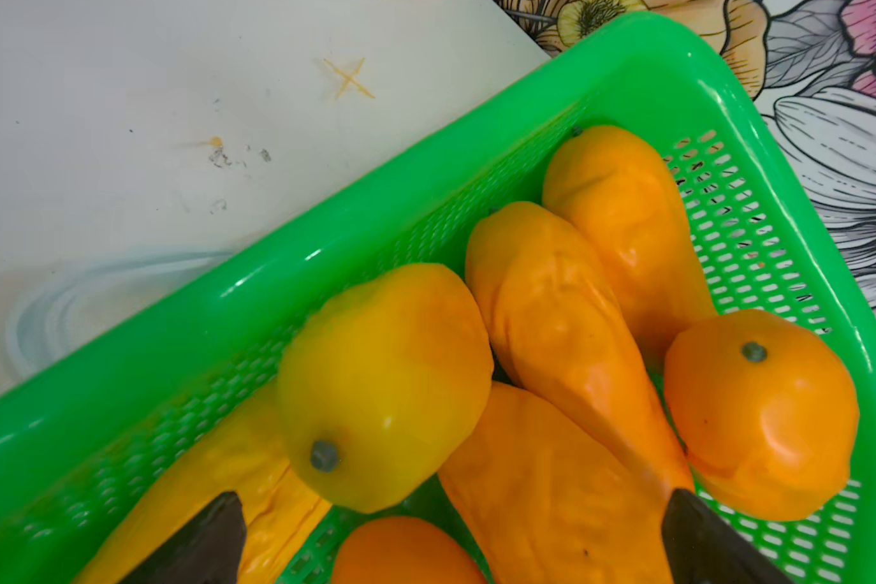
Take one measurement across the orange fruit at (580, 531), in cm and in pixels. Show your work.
True size: about 6.2 cm
Edge pixels: (492, 576), (656, 494)
Size in pixels = sqrt((656 - 492)^2 + (576 - 494)^2) = 183 px
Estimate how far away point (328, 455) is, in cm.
8.9
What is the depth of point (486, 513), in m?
0.141
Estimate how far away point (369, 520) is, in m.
0.179
